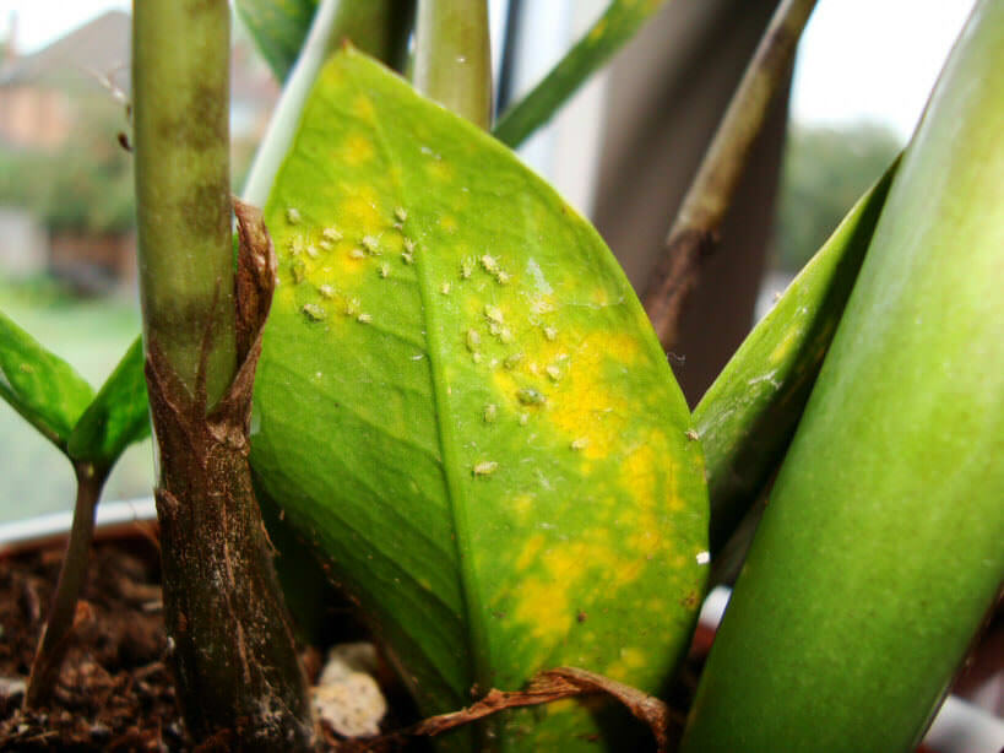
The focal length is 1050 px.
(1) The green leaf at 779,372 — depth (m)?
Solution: approx. 0.090 metres
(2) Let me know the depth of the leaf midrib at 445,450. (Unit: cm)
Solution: approx. 8.4 centimetres
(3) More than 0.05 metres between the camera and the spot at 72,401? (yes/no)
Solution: yes
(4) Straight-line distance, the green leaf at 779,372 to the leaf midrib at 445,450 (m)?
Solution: approx. 0.029 metres
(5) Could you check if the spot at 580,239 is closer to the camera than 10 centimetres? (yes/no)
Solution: yes
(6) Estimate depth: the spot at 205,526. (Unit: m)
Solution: approx. 0.086 metres
